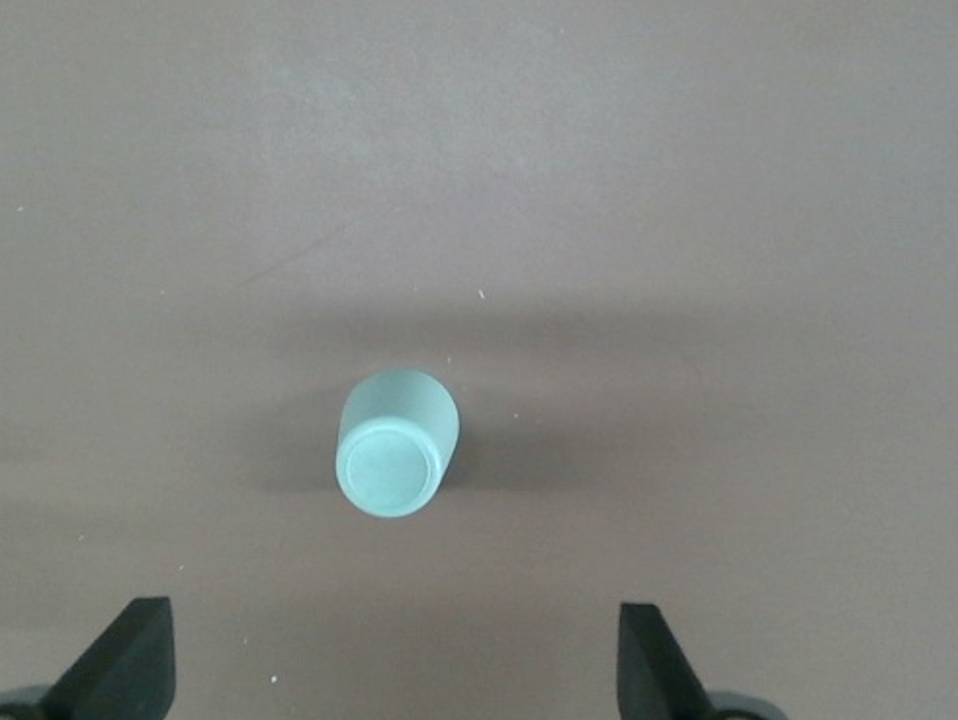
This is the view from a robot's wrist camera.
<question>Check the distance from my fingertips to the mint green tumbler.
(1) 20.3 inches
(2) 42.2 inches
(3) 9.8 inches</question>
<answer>3</answer>
